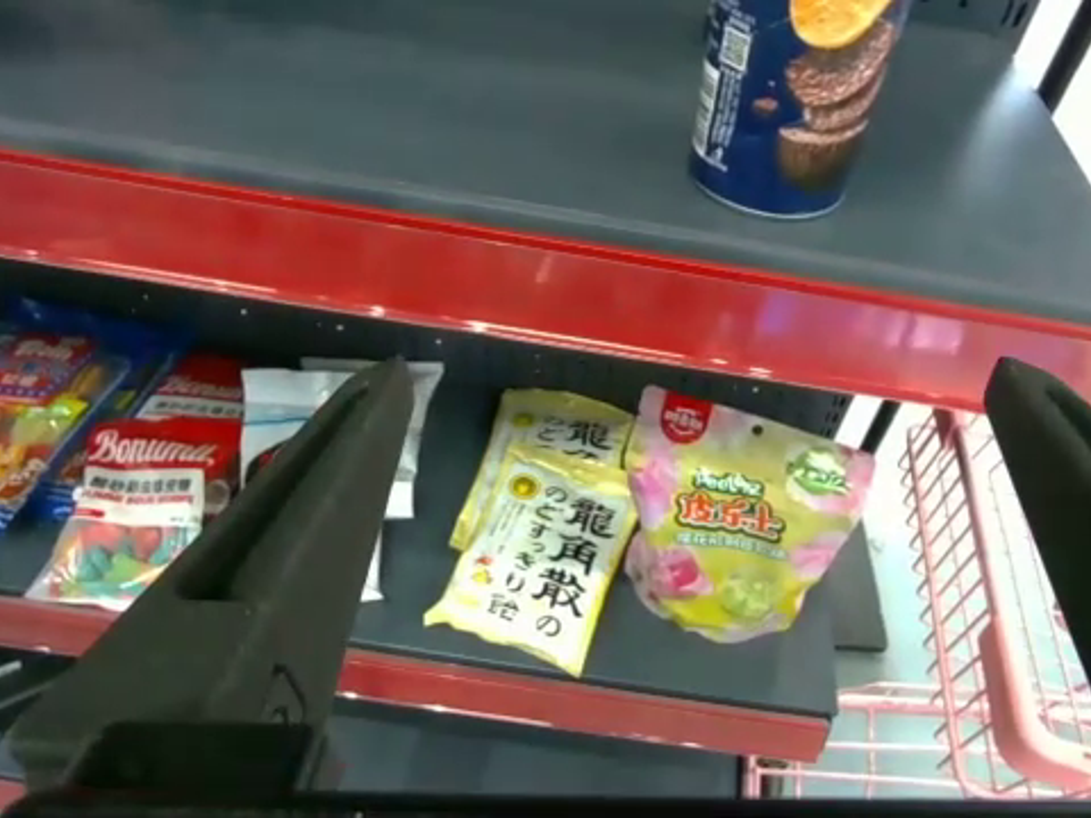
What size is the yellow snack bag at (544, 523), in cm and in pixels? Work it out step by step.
Physical span ≈ 17.5 cm
Edge pixels: (503, 643), (568, 456)
Apparent span = √((568 − 503)² + (643 − 456)²) = 198 px
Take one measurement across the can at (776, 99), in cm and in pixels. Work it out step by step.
Physical span ≈ 6.1 cm
Edge pixels: (701, 90), (870, 112)
Apparent span = √((870 − 701)² + (112 − 90)²) = 170 px
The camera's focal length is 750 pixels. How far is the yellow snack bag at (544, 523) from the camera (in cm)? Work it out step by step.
Distance from the camera = focal length × physical span ÷ apparent span = 750 × 17.5 ÷ 198 = 66.3 cm
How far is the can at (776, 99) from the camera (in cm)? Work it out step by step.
Distance from the camera = focal length × physical span ÷ apparent span = 750 × 6.1 ÷ 170 = 26.9 cm
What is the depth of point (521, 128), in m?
0.319
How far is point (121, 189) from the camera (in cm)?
27.1
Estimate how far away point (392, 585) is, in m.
0.611
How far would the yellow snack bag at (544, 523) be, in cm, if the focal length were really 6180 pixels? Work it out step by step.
Distance from the camera = focal length × physical span ÷ apparent span = 6180 × 17.5 ÷ 198 = 546.2 cm
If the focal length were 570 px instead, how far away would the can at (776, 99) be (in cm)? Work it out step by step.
Distance from the camera = focal length × physical span ÷ apparent span = 570 × 6.1 ÷ 170 = 20.5 cm
